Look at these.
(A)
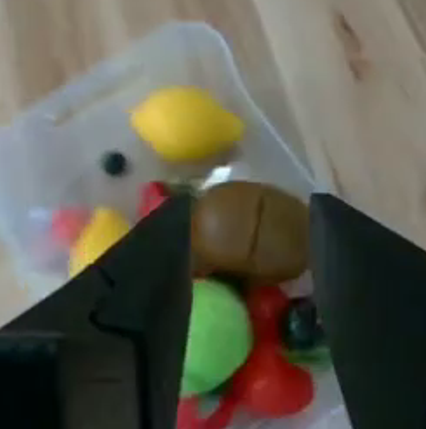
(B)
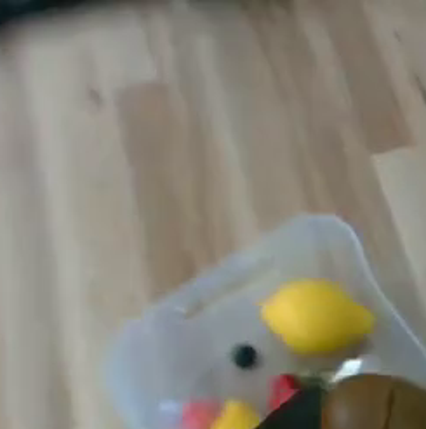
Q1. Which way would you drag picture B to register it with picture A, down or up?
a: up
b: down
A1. a

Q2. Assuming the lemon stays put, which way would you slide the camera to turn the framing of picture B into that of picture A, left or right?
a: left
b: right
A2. b

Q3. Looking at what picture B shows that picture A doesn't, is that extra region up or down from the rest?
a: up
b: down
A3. a

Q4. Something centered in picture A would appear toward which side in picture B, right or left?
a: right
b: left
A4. a

